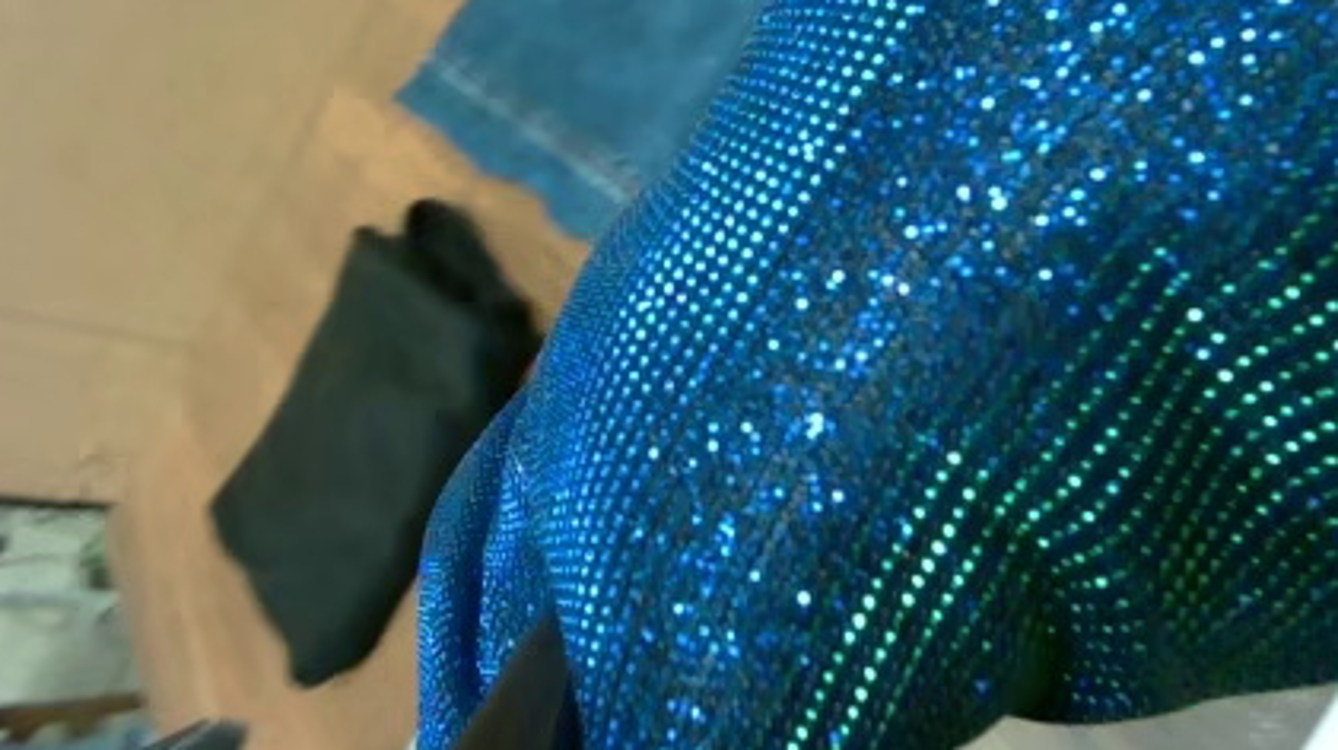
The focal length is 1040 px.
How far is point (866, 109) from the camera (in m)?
0.08
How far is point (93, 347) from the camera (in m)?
0.81
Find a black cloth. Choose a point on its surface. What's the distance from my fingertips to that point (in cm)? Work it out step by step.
Where the fingertips would meet: pixel (678, 638), depth ~ 9.5 cm
Black cloth: pixel (417, 357), depth ~ 53.5 cm
Forward = object depth - fingertip depth = 53.5 - 9.5 = 44.0 cm
Right of the fingertips ~ -13.6 cm
Down from the fingertips ~ 1.6 cm
Total distance = sqrt(forward**2 + right**2 + down**2) = sqrt(44.0**2 + (-13.6)**2 + 1.6**2) = 46.1 cm
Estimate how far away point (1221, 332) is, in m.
0.07
